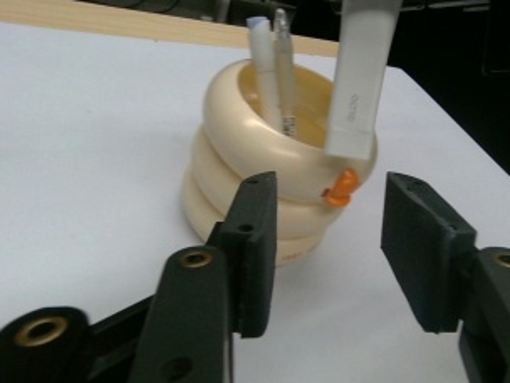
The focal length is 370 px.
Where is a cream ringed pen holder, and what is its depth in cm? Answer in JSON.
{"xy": [239, 148], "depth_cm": 17.5}
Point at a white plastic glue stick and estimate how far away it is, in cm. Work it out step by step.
Pixel: (353, 96)
Edge pixels: (335, 73), (380, 79)
Size in the image = √((380 - 335)² + (79 - 73)²) = 45 px
Physical size ≈ 1.9 cm
Depth = focal length · physical size / size in the image = 370 · 1.9 / 45 = 15.6 cm
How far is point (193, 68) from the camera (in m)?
0.359
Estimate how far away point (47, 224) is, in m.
0.201
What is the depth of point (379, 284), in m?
0.272
